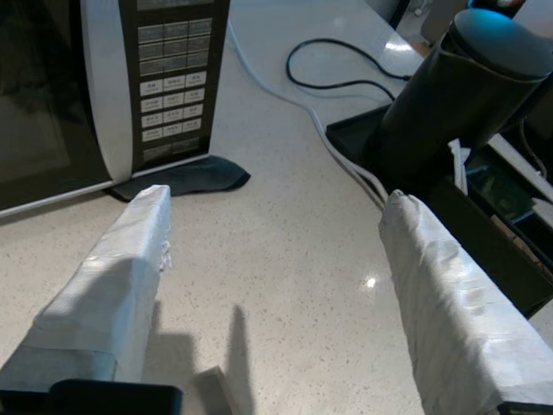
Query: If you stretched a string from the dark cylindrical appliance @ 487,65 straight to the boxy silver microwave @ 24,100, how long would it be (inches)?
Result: 16.8 in.
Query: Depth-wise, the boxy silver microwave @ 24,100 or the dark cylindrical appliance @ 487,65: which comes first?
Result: The boxy silver microwave.
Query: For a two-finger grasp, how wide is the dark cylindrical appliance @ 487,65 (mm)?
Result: 112 mm.
